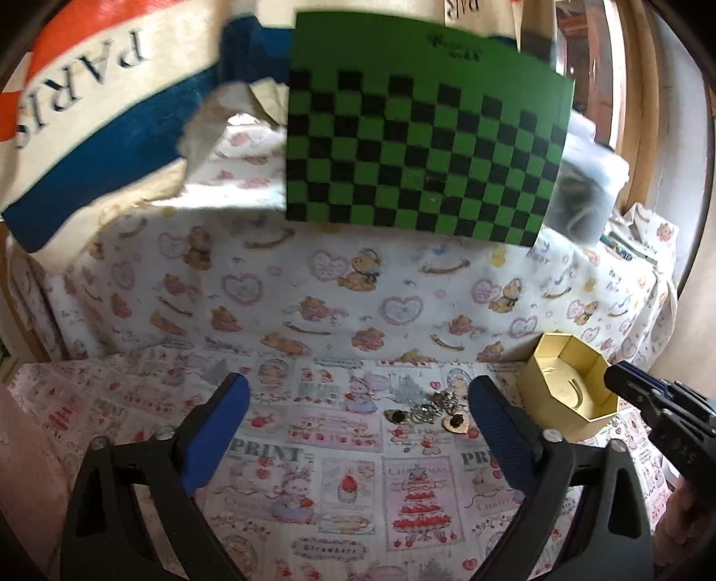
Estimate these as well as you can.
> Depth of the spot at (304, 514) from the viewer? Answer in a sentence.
Measured from the camera, the spot at (304, 514) is 0.133 meters away.
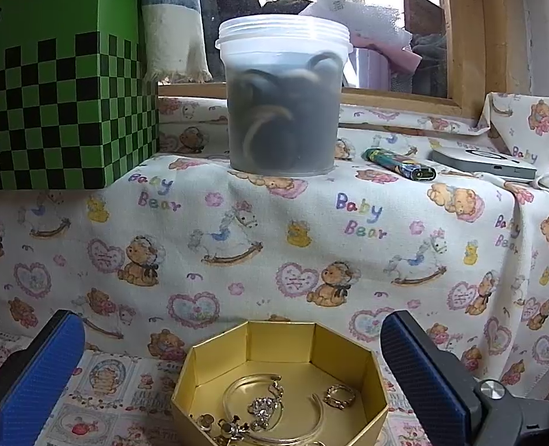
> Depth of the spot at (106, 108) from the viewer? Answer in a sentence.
Measured from the camera, the spot at (106, 108) is 0.182 meters away.
